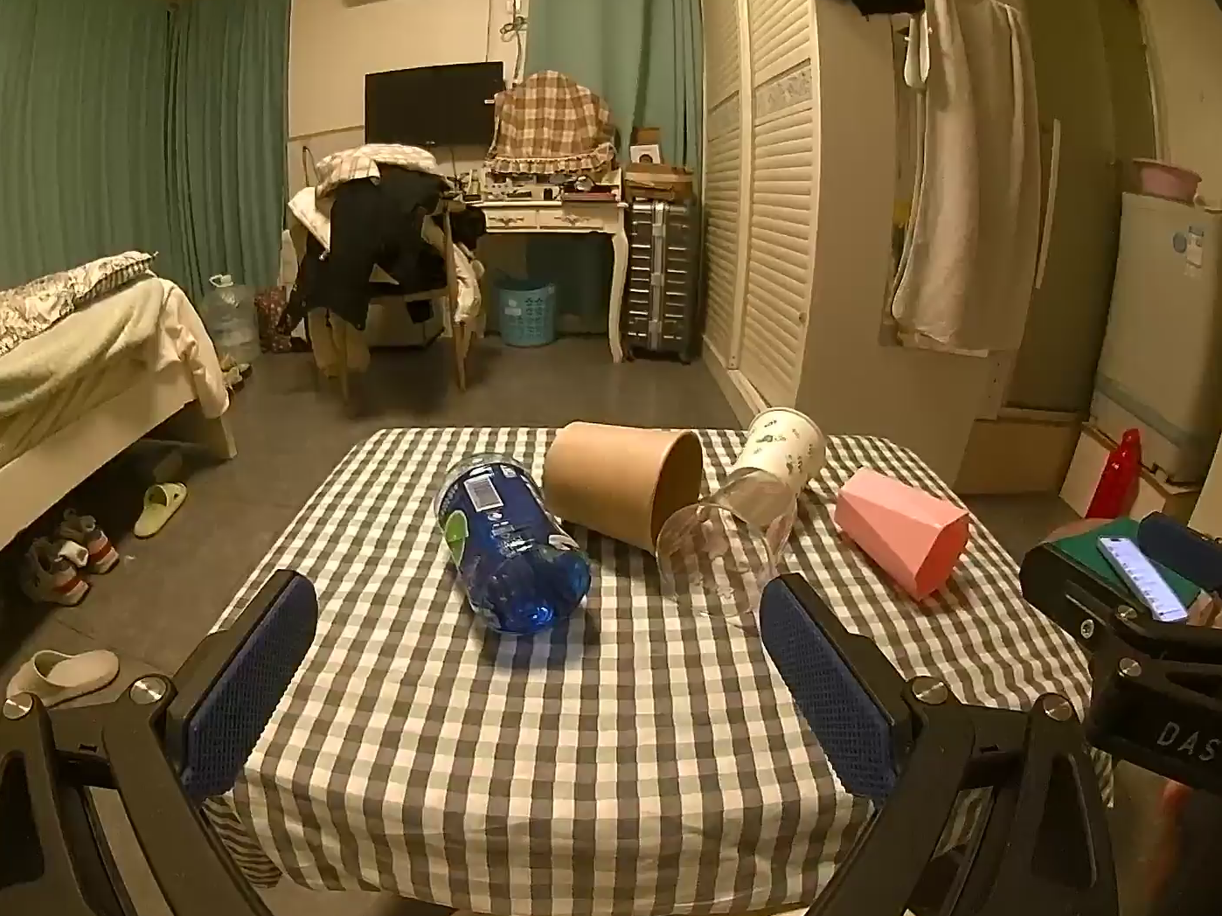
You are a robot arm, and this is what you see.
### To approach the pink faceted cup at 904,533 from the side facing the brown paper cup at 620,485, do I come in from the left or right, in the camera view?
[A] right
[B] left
[B] left

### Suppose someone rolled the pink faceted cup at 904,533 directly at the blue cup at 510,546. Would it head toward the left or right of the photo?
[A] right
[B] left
[B] left

